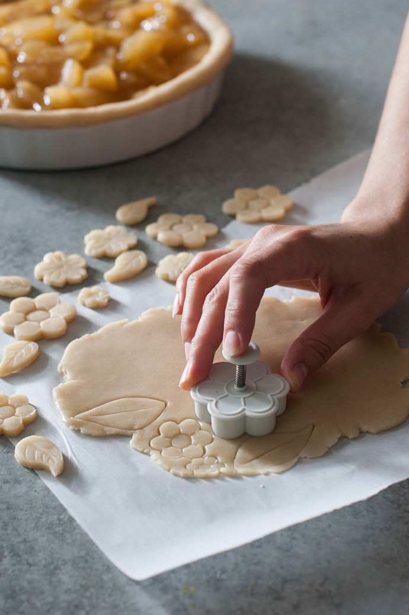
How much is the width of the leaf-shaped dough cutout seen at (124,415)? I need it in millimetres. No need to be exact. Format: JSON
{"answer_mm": 20}
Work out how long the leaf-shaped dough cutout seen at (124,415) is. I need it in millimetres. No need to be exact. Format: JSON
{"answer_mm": 47}
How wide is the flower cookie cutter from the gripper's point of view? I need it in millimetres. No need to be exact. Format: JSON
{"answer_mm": 49}
